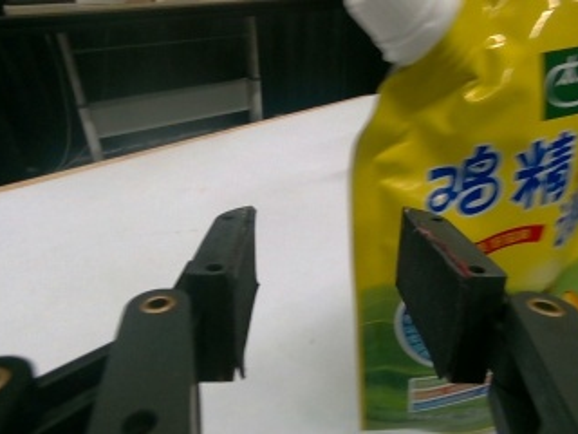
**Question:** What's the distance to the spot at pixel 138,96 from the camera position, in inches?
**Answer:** 64.4

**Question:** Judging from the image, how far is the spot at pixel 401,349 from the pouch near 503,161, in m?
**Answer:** 0.076

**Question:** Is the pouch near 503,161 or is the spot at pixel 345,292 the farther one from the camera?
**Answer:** spot at pixel 345,292

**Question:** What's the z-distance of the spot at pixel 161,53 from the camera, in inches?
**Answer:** 63.5

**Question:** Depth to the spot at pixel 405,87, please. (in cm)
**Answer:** 12.3

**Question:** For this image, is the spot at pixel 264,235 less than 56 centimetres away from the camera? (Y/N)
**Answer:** Y

